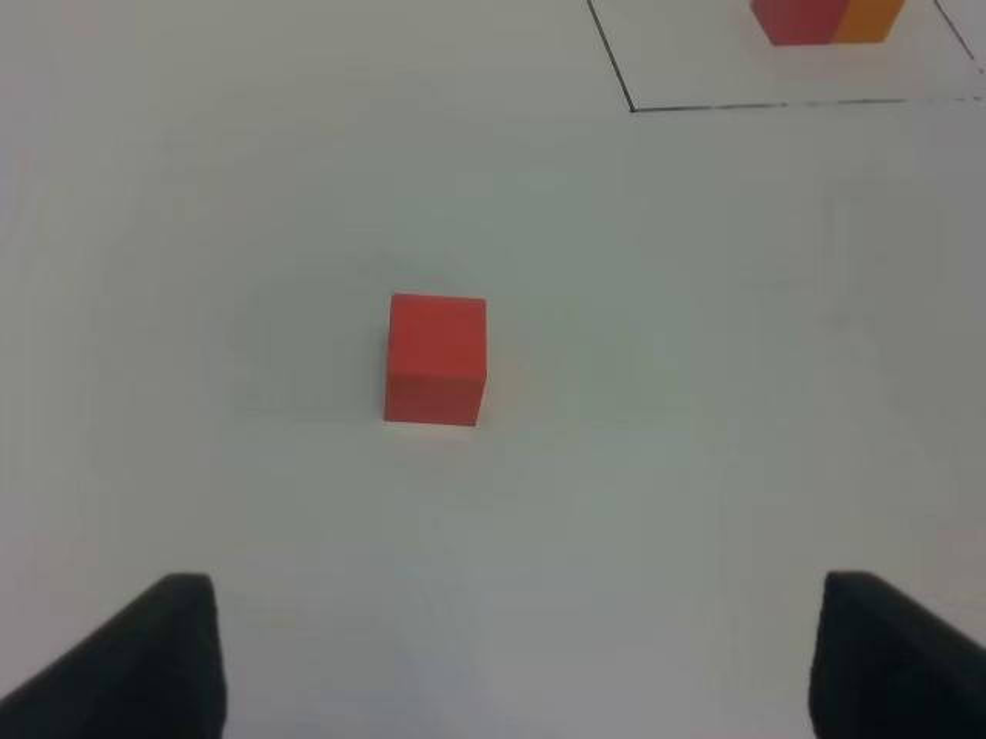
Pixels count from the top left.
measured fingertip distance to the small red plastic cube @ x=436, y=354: 25.4 centimeters.
